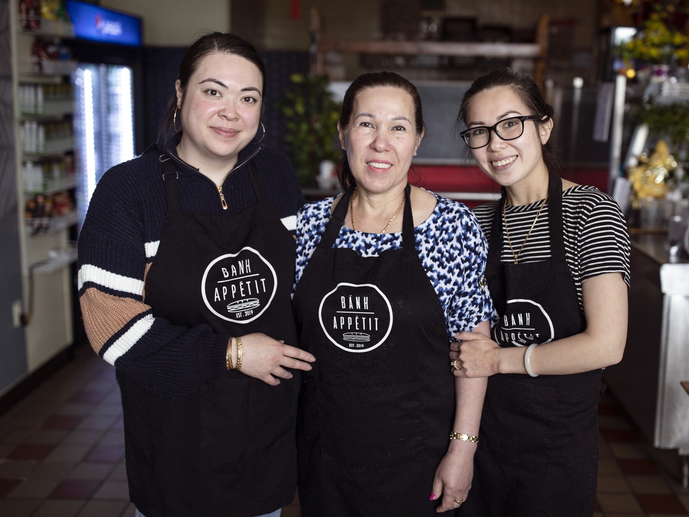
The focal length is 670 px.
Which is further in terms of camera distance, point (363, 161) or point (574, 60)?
point (574, 60)

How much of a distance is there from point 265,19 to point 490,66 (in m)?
3.10

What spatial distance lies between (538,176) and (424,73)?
788cm

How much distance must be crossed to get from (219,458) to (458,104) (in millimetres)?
4807

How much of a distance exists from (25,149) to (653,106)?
4.02m

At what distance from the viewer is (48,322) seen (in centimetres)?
469

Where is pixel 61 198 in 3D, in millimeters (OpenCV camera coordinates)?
(-2008, -427, 4784)

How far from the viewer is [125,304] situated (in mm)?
1705

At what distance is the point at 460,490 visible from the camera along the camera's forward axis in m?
1.82

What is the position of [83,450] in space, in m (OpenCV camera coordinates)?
(-1.42, 1.04, 3.66)

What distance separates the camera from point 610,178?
4465mm

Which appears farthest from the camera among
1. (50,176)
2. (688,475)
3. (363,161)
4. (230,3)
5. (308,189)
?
(230,3)

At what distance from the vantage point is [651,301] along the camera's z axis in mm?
3433

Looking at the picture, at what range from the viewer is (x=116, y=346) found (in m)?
1.69

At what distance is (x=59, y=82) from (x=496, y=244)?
399 cm

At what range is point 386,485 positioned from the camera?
181cm

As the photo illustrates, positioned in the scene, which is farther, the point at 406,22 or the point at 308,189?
the point at 406,22

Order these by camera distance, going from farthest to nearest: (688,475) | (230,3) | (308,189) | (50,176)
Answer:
(230,3), (308,189), (50,176), (688,475)

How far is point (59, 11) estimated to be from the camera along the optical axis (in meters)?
4.65

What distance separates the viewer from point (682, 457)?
3.29 meters

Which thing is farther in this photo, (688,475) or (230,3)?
(230,3)

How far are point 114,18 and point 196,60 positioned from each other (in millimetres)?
4914

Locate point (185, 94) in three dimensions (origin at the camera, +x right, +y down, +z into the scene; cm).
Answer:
(-44, -45, 184)
